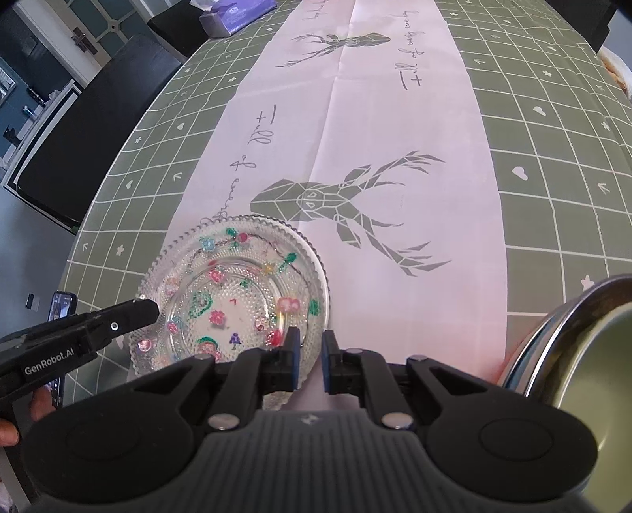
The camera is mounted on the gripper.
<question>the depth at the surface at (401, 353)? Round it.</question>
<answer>Maybe 0.17m.</answer>
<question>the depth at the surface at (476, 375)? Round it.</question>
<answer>Maybe 0.15m.</answer>
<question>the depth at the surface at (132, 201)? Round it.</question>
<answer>Maybe 0.32m.</answer>
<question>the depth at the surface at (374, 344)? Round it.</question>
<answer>Maybe 0.18m.</answer>
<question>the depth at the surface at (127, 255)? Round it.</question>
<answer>Maybe 0.28m.</answer>
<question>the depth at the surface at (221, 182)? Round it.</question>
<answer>Maybe 0.28m.</answer>
